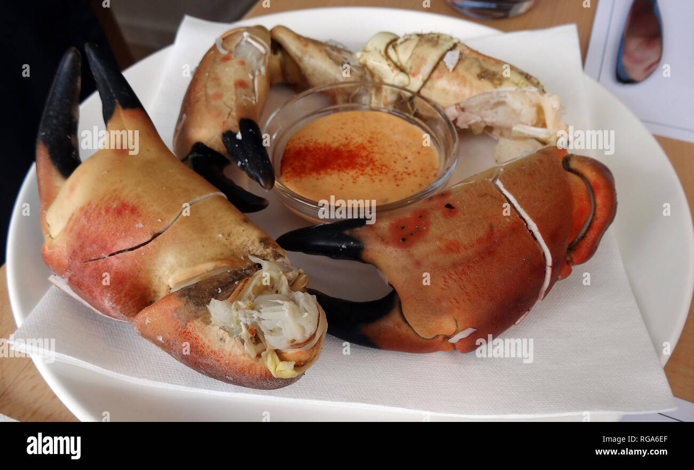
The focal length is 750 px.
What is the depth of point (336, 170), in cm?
34.0
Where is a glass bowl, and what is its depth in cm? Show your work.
Location: (360, 102)
Edges: (264, 134), (455, 127)
Size in pixels = √((455 − 264)² + (134 − 127)²) = 191 px
Actual size ≈ 9.2 cm
Distance = focal length × actual size / size in pixels = 750 × 9.2 / 191 = 36.1 cm
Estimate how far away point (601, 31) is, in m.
0.484
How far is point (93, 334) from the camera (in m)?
0.278
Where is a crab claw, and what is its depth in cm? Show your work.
Location: (468, 252)
Edges: (326, 311), (613, 192)
Size in pixels = √((613 − 326)² + (311 − 192)²) = 311 px
Actual size ≈ 10.8 cm
Distance = focal length × actual size / size in pixels = 750 × 10.8 / 311 = 26.0 cm
